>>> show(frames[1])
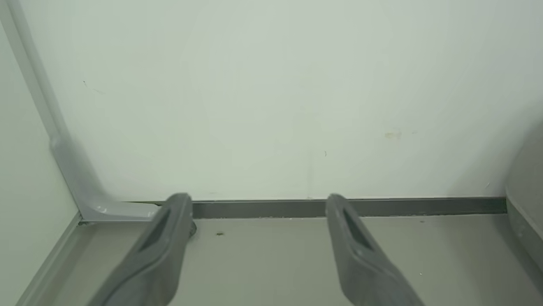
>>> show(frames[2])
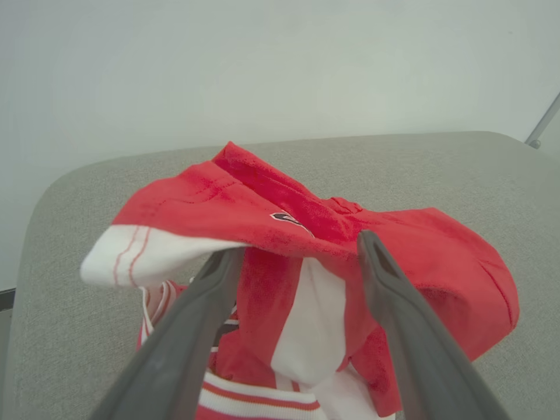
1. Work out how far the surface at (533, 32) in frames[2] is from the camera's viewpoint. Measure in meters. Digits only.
0.534
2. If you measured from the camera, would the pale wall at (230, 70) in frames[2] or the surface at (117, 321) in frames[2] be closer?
surface at (117, 321) in frames[2]
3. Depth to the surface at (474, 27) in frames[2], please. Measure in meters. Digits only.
0.498
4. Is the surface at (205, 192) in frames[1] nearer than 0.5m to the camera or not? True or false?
False
